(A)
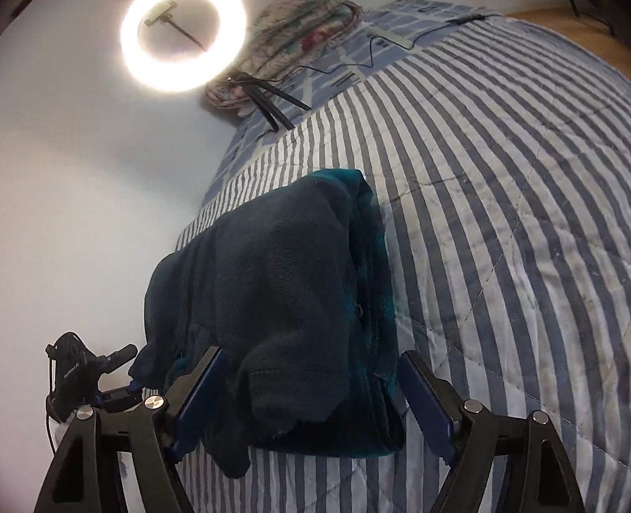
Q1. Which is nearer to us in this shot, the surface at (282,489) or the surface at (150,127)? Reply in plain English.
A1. Of the surface at (282,489) and the surface at (150,127), the lower depth value goes to the surface at (282,489).

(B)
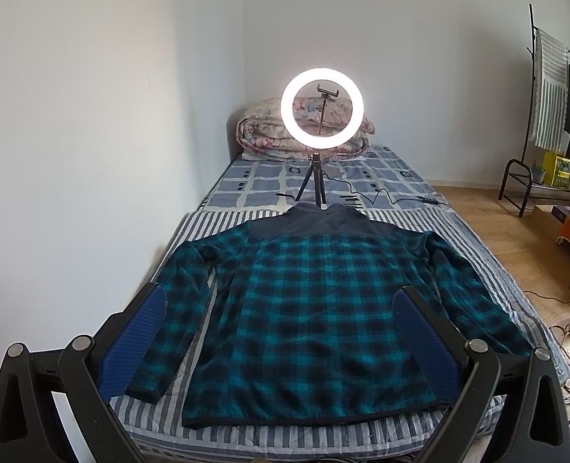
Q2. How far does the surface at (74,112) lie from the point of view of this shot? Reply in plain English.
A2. Relative to the camera, the surface at (74,112) sits at a depth of 329 mm.

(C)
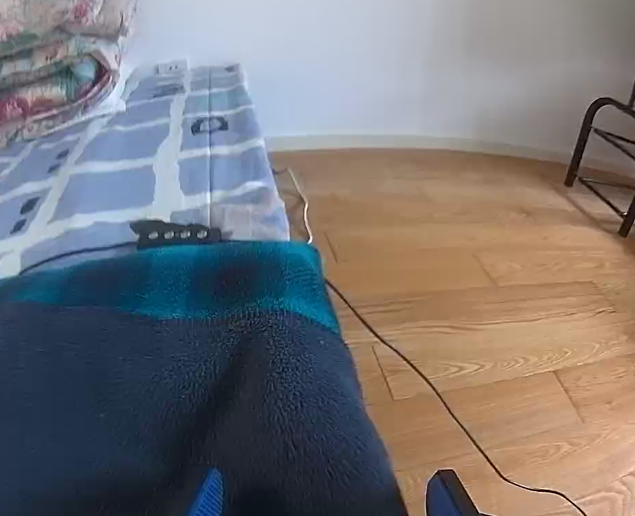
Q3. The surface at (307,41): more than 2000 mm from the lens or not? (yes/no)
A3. No.

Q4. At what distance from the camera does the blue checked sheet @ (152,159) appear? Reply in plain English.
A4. From the viewpoint of this photo, the blue checked sheet @ (152,159) is 495 mm away.

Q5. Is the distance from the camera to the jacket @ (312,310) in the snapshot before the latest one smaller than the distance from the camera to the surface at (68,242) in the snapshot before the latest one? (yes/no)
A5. No.

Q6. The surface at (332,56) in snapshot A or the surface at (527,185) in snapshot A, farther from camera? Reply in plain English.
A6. Between the surface at (332,56) in snapshot A and the surface at (527,185) in snapshot A, the object deeper in the scene is the surface at (332,56) in snapshot A.

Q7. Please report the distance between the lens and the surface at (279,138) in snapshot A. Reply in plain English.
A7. From where the picture was taken, the surface at (279,138) in snapshot A is about 537 mm away.

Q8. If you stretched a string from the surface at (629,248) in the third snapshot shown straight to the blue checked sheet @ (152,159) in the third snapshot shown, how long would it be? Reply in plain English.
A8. Straight-line distance, the surface at (629,248) in the third snapshot shown to the blue checked sheet @ (152,159) in the third snapshot shown: 1260 mm.

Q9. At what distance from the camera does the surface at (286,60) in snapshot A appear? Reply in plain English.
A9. The surface at (286,60) in snapshot A appears at a camera distance of 819 mm.

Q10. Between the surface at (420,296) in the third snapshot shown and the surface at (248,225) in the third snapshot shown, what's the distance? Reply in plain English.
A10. The surface at (420,296) in the third snapshot shown and the surface at (248,225) in the third snapshot shown sit about 497 mm from each other.

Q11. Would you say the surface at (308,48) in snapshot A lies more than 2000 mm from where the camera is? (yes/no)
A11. No.

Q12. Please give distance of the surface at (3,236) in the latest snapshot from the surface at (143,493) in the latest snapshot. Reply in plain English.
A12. The distance of the surface at (3,236) in the latest snapshot from the surface at (143,493) in the latest snapshot is about 399 mm.

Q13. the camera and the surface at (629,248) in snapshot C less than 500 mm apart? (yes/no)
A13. No.

